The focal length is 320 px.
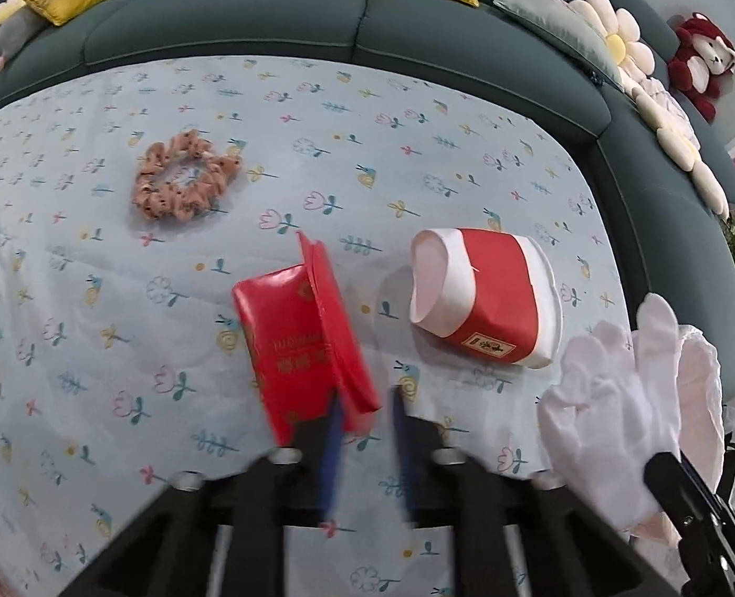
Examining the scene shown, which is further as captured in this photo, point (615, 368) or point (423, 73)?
point (423, 73)

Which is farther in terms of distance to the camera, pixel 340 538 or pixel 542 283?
pixel 542 283

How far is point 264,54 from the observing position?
522 mm

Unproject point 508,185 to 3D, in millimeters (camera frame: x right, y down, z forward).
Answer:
(120, -97, 245)

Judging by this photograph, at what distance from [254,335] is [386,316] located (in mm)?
74

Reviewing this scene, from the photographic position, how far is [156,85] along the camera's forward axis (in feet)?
0.704

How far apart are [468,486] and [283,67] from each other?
343 mm

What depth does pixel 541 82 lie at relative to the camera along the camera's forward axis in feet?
1.848

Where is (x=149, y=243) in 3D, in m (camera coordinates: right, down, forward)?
(-0.132, -0.034, 0.163)

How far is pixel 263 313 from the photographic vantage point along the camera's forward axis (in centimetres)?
13.6

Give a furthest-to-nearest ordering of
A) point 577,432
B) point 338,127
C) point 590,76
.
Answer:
point 590,76, point 338,127, point 577,432

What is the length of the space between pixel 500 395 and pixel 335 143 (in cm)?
20.5

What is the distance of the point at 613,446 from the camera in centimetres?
9.5

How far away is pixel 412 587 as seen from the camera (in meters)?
0.123

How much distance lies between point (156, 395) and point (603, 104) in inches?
42.23

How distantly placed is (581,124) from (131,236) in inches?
37.44

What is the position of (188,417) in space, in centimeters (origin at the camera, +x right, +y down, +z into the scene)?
(-9.0, 5.9, 13.6)

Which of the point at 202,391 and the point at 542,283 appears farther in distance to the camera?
the point at 542,283

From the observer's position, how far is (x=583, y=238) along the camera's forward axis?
24.6cm

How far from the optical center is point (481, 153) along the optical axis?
9.98 inches

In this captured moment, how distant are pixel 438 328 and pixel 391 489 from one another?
8.6cm

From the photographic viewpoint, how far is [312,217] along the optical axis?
192mm

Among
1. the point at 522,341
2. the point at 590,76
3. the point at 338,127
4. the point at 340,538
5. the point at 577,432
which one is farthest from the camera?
the point at 590,76
